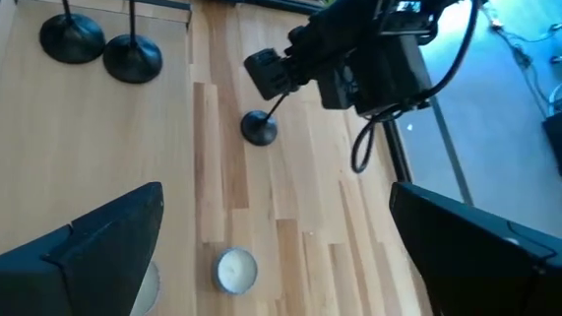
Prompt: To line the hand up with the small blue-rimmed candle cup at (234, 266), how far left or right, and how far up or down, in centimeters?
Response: 3.7 cm to the left and 27.4 cm down in the gripper's frame.

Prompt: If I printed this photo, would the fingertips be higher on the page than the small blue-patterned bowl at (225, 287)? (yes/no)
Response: Yes.

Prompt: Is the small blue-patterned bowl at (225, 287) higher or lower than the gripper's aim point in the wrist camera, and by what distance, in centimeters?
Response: Looks like 28.6 cm down.

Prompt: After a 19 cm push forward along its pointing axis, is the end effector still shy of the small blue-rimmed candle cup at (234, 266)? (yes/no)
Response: Yes.

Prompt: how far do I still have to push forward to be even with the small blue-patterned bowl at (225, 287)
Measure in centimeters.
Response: That'd be 23.6 cm.

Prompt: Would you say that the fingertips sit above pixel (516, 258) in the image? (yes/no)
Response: Yes.

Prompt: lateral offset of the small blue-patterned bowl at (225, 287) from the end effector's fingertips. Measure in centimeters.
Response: 4.8 cm to the left, more or less.

